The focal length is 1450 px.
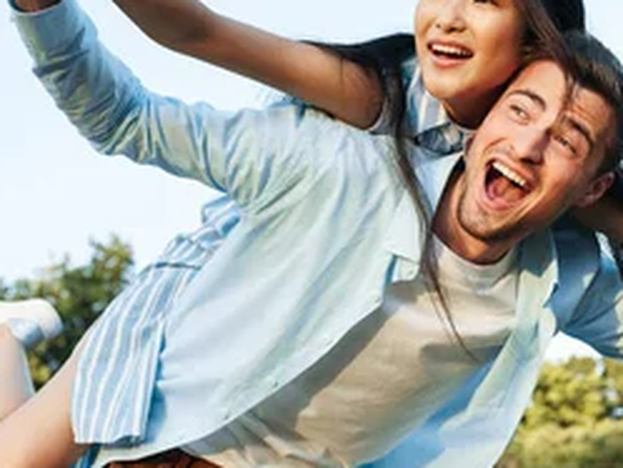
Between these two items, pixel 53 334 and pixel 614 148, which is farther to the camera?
pixel 53 334

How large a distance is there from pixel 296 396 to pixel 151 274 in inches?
18.4

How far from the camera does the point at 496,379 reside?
134 inches

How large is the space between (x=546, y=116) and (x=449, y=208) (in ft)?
0.97

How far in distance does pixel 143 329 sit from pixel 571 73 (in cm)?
107

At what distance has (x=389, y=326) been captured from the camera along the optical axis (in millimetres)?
3085

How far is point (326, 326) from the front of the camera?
3.01 m

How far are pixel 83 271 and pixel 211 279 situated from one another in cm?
2547

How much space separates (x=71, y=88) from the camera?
2.88 meters

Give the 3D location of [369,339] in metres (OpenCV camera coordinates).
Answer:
(0.12, 0.22, 3.09)

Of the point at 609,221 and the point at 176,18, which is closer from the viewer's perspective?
the point at 176,18

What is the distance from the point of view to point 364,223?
3038mm

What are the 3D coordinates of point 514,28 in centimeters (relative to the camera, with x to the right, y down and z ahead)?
(44, -45, 313)

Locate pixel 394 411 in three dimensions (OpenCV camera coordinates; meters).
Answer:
(0.18, 0.39, 3.19)

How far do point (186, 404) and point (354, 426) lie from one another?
15.0 inches

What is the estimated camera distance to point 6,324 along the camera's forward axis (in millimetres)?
3752

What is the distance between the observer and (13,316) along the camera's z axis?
149 inches

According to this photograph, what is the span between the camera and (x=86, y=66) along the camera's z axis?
9.42ft

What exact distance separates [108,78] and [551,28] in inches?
37.5

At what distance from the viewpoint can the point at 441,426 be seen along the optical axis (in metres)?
3.48

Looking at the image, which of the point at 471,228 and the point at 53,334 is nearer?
the point at 471,228
